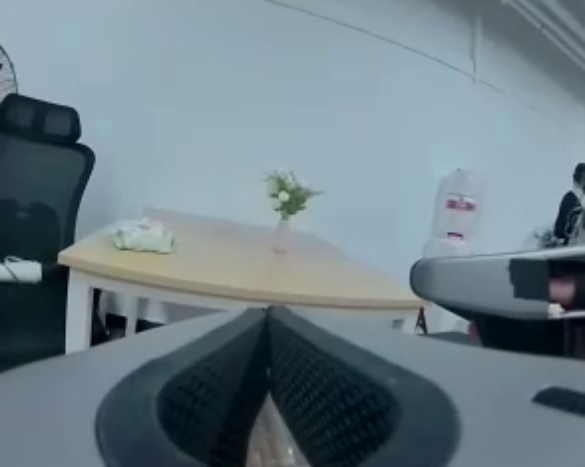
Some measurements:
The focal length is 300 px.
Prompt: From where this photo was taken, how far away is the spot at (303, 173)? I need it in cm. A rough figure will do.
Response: 174

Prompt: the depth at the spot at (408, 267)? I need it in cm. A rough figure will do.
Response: 211

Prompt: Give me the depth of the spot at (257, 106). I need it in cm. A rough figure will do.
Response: 159

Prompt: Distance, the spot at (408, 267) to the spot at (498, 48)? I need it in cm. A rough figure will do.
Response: 210

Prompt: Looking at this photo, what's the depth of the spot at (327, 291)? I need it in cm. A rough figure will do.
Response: 82

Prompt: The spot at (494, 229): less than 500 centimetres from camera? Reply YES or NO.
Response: YES.

